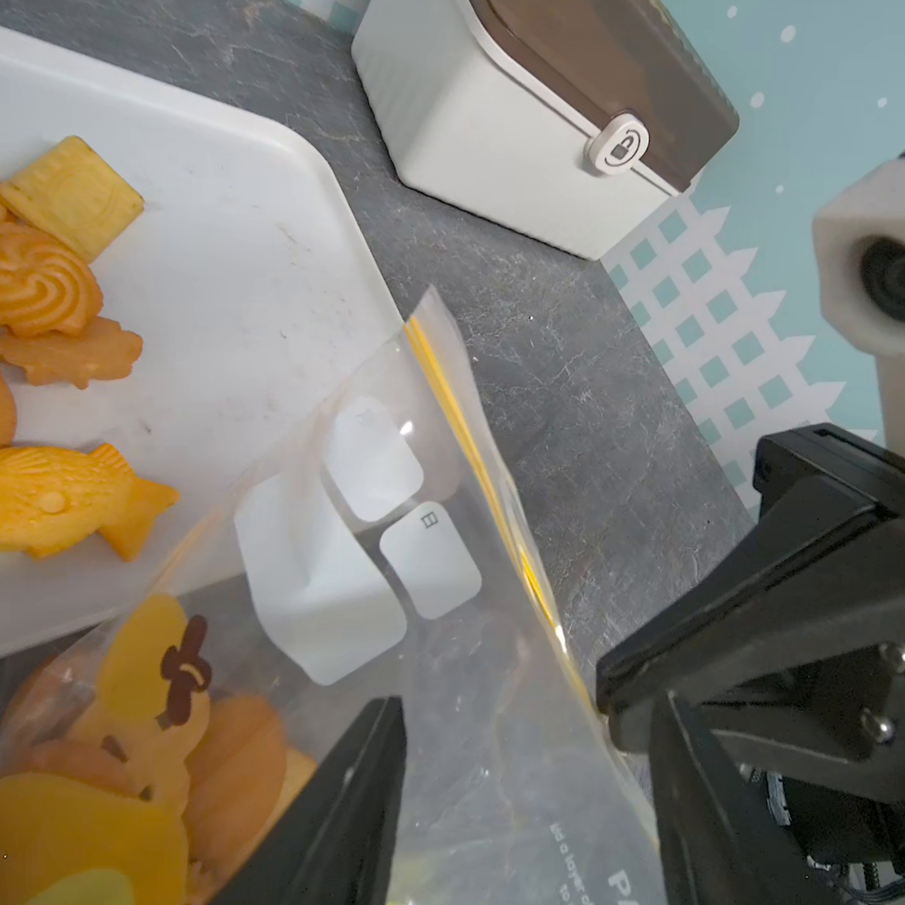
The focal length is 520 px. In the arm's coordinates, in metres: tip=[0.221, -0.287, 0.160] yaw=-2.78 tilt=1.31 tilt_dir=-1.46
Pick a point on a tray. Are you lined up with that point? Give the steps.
Tray: pixel (243, 281)
Going straight down, the gripper lands at: (233, 827)
Offset right in the image ≈ -0.077 m
Offset up in the image ≈ 0.223 m
Image right, in the arm's axes = (cos(yaw), sin(yaw)) = (cos(-2.78), sin(-2.78)) = (-0.935, -0.354)
Image up, in the arm's axes = (-sin(yaw), cos(yaw)) = (0.354, -0.935)
Move = offset right × image right + offset up × image up = -0.077 × (-0.935, -0.354) + 0.223 × (0.354, -0.935) = (0.151, -0.181) m
Goal = tip + move = (0.221, -0.287) + (0.151, -0.181) = (0.372, -0.468) m
Length of the move = √(0.151² + (-0.181)²) = 0.236 m
Lined up (within 0.02 m)? 0.236 ≥ 0.02, so no
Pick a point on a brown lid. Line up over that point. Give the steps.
Brown lid: pixel (595, 39)
Going straight down, the gripper lands at: (233, 827)
Offset right in the image ≈ 0.041 m
Offset up in the image ≈ 0.442 m
Image right, in the arm's axes = (cos(yaw), sin(yaw)) = (cos(-2.78), sin(-2.78)) = (-0.935, -0.354)
Image up, in the arm's axes = (-sin(yaw), cos(yaw)) = (0.354, -0.935)
Move = offset right × image right + offset up × image up = 0.041 × (-0.935, -0.354) + 0.442 × (0.354, -0.935) = (0.118, -0.428) m
Goal = tip + move = (0.221, -0.287) + (0.118, -0.428) = (0.339, -0.715) m
Length of the move = √(0.118² + (-0.428)²) = 0.444 m
Lined up already (within 0.02 m)? 0.444 ≥ 0.02, so no
